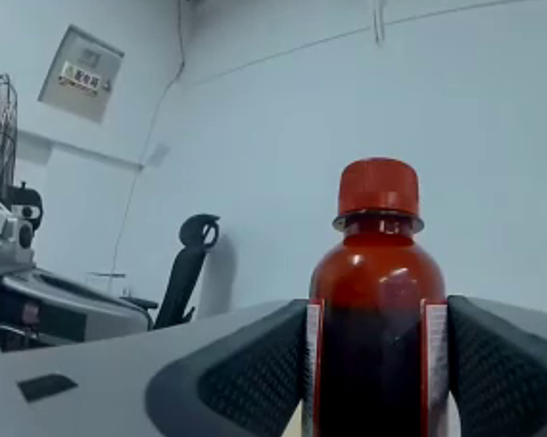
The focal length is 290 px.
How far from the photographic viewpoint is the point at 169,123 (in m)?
2.200

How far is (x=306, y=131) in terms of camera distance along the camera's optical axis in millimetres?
1346

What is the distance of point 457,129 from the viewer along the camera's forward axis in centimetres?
87.6

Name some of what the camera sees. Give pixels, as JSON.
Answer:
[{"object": "bottle", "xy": [375, 342]}]

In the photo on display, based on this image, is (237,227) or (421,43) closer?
(421,43)

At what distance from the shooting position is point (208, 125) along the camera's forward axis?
6.134 feet

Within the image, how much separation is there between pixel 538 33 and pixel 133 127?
2.497m

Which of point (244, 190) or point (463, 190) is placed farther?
point (244, 190)

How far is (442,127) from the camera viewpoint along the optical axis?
3.010ft

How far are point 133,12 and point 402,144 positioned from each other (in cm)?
222.2

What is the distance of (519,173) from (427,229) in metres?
0.390

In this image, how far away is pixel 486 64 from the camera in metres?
0.794

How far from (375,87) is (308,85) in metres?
0.384

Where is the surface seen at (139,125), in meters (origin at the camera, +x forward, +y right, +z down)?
(2.133, -1.013, -0.629)

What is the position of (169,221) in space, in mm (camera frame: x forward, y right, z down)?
(2025, -681, 30)

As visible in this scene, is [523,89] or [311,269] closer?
[523,89]

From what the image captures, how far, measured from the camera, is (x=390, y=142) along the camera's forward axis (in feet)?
3.476

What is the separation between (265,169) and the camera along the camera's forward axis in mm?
1493
